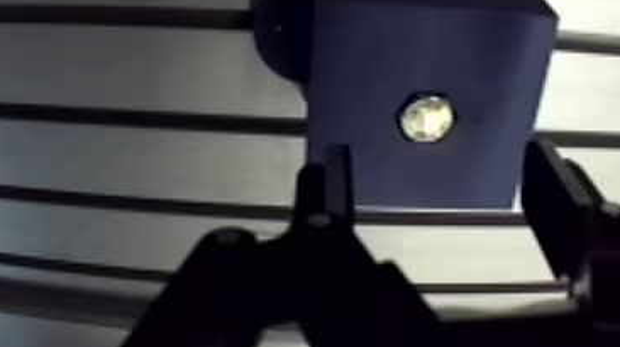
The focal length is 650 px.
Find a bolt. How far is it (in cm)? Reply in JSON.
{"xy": [427, 119], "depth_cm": 20.2}
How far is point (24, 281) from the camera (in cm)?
34.2
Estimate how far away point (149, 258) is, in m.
0.328
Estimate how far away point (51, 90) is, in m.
0.277
